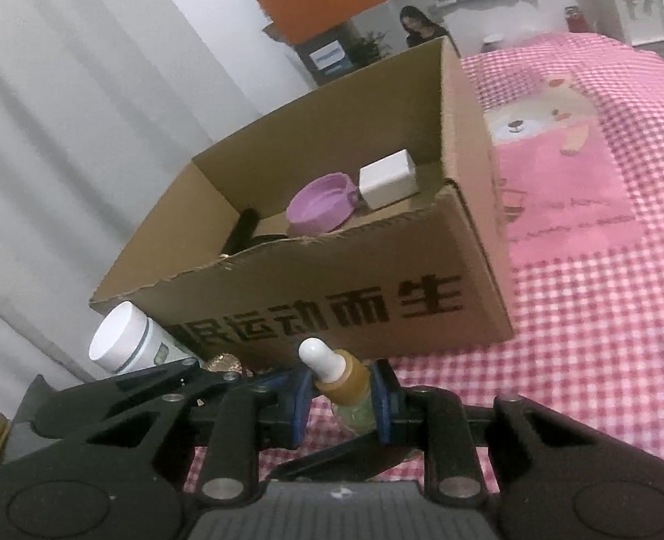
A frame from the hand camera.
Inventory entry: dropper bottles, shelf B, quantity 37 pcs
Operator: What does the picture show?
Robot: A black gripper holds a small dropper bottle in front of an open cardboard box on a pink-and-white checked cloth.
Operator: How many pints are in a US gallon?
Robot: There are 8 pints in a US gallon.
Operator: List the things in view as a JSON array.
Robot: ["cardboard box", "dropper bottle", "white-lidded container", "purple round item", "white block", "checked cloth", "pink bear panel", "gray curtain", "black gripper"]
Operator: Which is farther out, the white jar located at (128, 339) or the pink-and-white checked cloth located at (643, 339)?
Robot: The white jar is deeper.
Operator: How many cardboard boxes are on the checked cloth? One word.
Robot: One
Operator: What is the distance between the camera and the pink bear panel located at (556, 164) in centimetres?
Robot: Depth: 27.4 centimeters.
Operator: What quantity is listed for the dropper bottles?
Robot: The listed quantity is 37 pcs.
